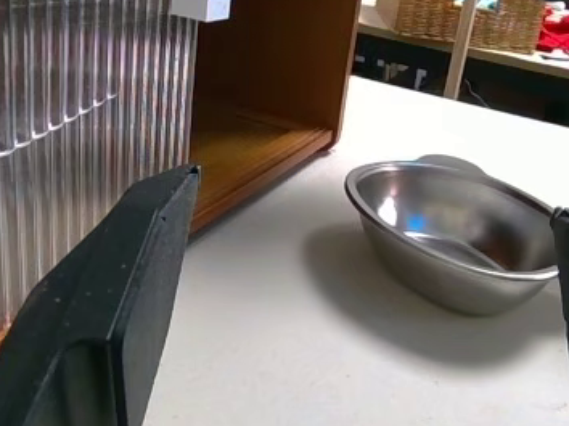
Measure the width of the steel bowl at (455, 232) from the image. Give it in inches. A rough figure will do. 5 inches
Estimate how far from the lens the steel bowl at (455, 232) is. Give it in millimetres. 404 millimetres
